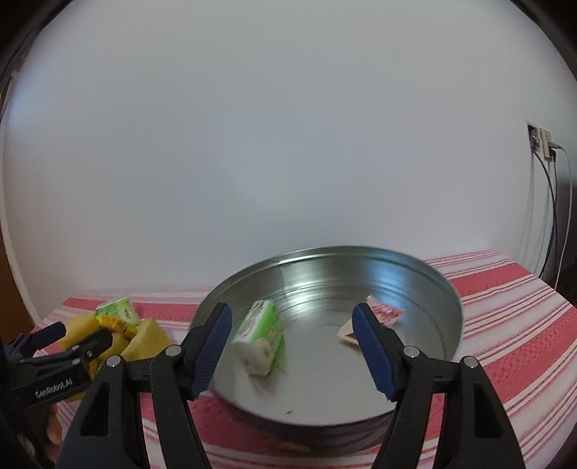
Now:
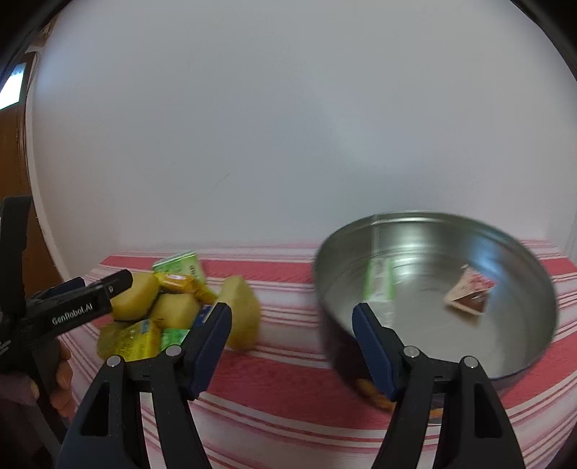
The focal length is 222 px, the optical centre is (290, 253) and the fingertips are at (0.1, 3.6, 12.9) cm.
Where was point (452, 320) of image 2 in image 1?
[345, 354]
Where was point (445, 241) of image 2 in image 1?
[349, 273]
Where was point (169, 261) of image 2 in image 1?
[109, 304]
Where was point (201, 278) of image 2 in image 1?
[133, 320]
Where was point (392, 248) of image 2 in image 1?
[293, 287]
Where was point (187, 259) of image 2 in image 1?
[122, 303]
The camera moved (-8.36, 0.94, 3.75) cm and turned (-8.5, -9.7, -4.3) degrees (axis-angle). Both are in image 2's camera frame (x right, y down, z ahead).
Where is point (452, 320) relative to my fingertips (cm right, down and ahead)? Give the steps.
Same point in image 1: (345, 354)
Lens distortion: too large to triangulate
Depth by eye ≈ 18.2 cm
Right of the camera ≈ 17.3 cm
Down from the camera ≈ 7.2 cm
Offset = (right, down, depth) - fingertips = (17.3, 7.2, 18.2) - (0.1, 3.6, 12.9) = (17.2, 3.6, 5.3) cm
Is that point where the fingertips would close? no
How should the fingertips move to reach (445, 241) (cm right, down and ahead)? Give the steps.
Same point in image 1: (349, 273)
Lens distortion: too large to triangulate
Depth by eye ≈ 25.4 cm
Right of the camera ≈ 21.8 cm
Down from the camera ≈ -1.7 cm
Offset = (right, down, depth) - fingertips = (21.8, -1.7, 25.4) - (0.1, 3.6, 12.9) = (21.7, -5.3, 12.5) cm
Is that point where the fingertips would close? no
